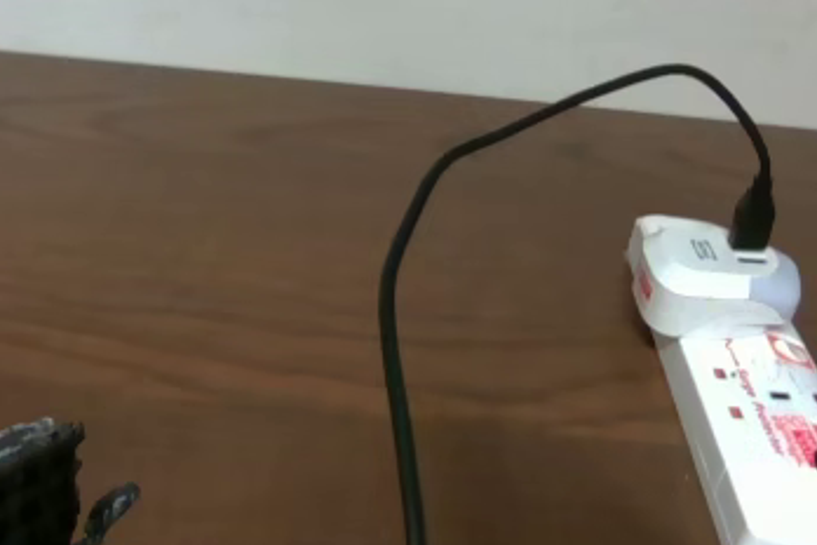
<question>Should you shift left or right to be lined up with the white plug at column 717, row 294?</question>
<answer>right</answer>
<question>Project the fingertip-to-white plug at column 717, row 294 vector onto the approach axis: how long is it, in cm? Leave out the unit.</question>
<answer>22.1</answer>
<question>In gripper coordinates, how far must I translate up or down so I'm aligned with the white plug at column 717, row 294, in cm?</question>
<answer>down 10.6</answer>
